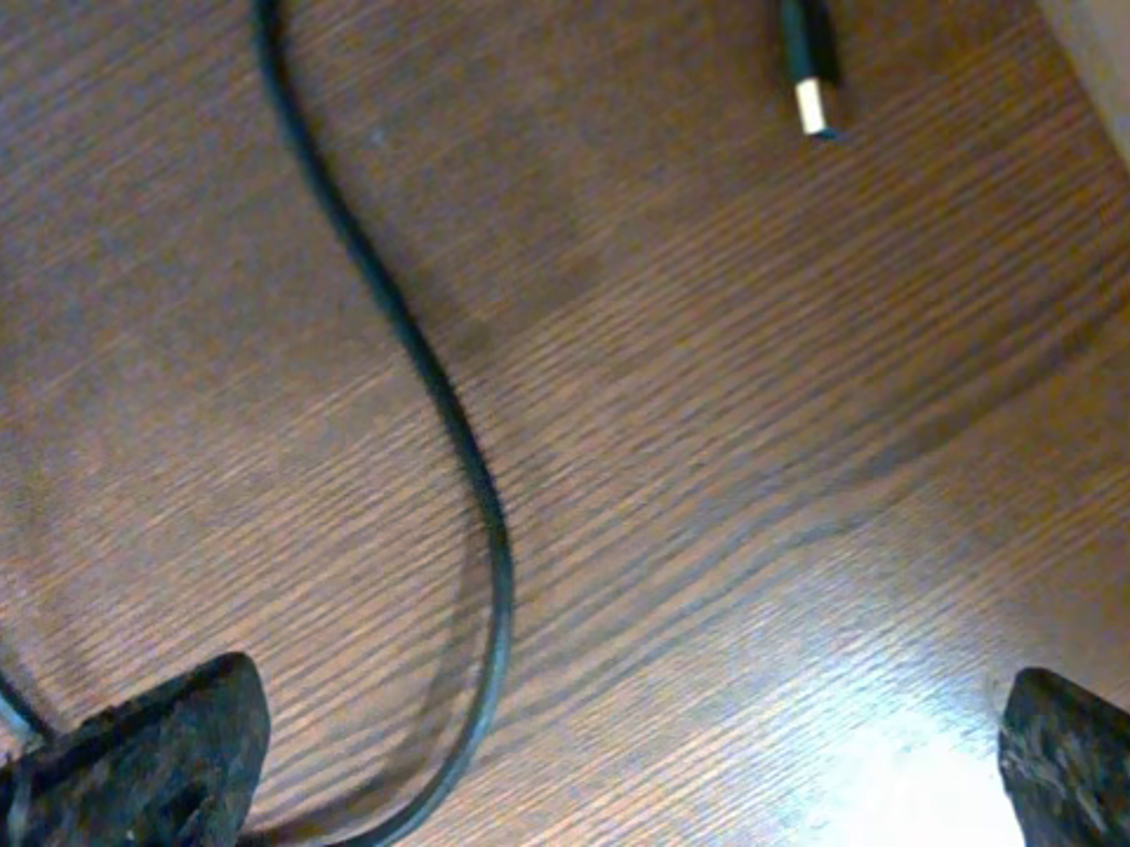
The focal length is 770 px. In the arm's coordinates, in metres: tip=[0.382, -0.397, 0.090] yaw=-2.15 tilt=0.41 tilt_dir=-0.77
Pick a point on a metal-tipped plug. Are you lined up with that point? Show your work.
Metal-tipped plug: pixel (808, 69)
Going straight down, the gripper lands at: (611, 554)
Error right in the picture: about 0.044 m
Error up in the picture: about 0.114 m
Picture right, in the arm's axes = (cos(yaw), sin(yaw)) = (cos(-2.15), sin(-2.15)) = (-0.547, -0.837)
Picture up, in the arm's axes = (-sin(yaw), cos(yaw)) = (0.837, -0.547)
Move = error right * picture right + error up * picture up = 0.044 * (-0.547, -0.837) + 0.114 * (0.837, -0.547) = (0.071, -0.099) m
Target = tip + move = (0.382, -0.397) + (0.071, -0.099) = (0.453, -0.496) m
Distance to move = sqrt(0.071^2 + (-0.099)^2) = 0.122 m
Lined up (within 0.02 m)? 0.122 >= 0.02, so no
